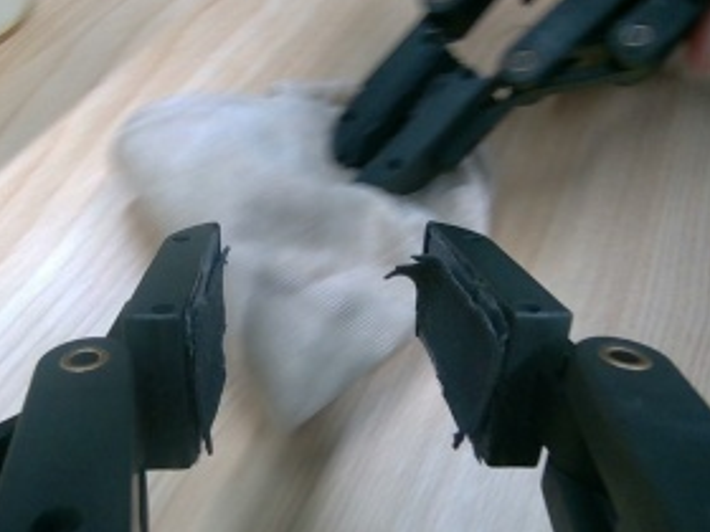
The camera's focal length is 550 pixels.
depth of the spot at pixel column 247, row 34
Give it in centimetres. Tell me briefly.
=> About 20.5 cm.
Compute the norm of the vector from the spot at pixel column 417, row 350 to the spot at pixel column 376, row 447. Give it in centimetres. Tell me briefly.
=> About 2.8 cm apart.
is the spot at pixel column 188, row 345 further away than 3 cm from cam
=> Yep.
For this image, determine the depth of the spot at pixel column 417, row 350. Give it in centimetres. Tell me briefly.
=> Roughly 14.7 cm from the viewpoint.
If I'm looking through this camera, how far away is the spot at pixel column 249, row 500, in centimetres? Answer in a sentence.
=> The spot at pixel column 249, row 500 sits about 11.8 cm away.
Let me check the distance from the spot at pixel column 548, row 153 to the spot at pixel column 249, row 500. Give it in centimetres. Answer in a sentence.
=> They're about 15.2 cm apart.
Which one is farther, camera-wise: the spot at pixel column 376, row 447 or the spot at pixel column 548, row 153? Answer in a sentence.
=> The spot at pixel column 548, row 153 is the farther one.
The spot at pixel column 247, row 34 is how far from the spot at pixel column 26, row 292, in centimetres? Tell me briefly.
=> About 12.7 cm, straight-line.
